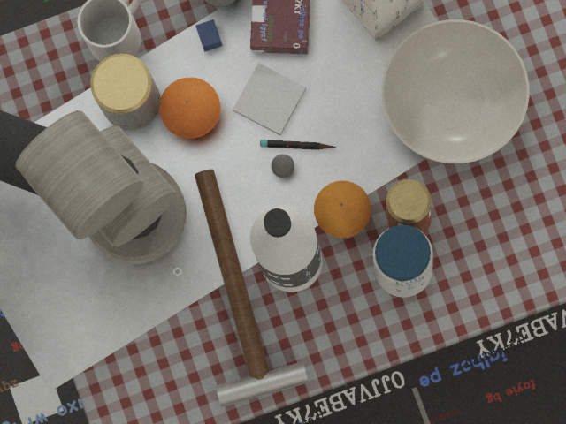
Please tell me the depth of the can at 126,91 as seen from the camera. Reply in plain English.
=> Maybe 290cm.
In this picture, how far from the camera is the ball at 282,165? Reply in plain English.
=> The depth is 296cm.
How far back from the lens is the pen at 294,145? Reply in plain English.
=> Roughly 298cm.
Checking: how far is the bowl at 455,91 from my camera right now? Reply in plain English.
=> Depth: 299cm.
